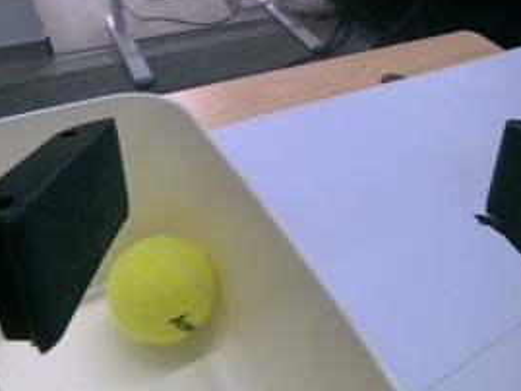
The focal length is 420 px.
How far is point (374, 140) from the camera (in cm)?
45.5
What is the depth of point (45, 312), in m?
0.068
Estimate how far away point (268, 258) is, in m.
0.197
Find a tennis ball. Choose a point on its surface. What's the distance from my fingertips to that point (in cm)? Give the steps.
Where the fingertips would meet: at (298, 158), depth ≈ 10.8 cm
Tennis ball: at (161, 289), depth ≈ 24.3 cm
Ahead = object depth − fingertip depth = 24.3 − 10.8 = 13.5 cm
Right of the fingertips ≈ -7.4 cm
Down from the fingertips ≈ 7.0 cm
Straight-line distance = √(ahead² + right² + down²) = √(13.5² + (-7.4)² + 7.0²) = 16.9 cm
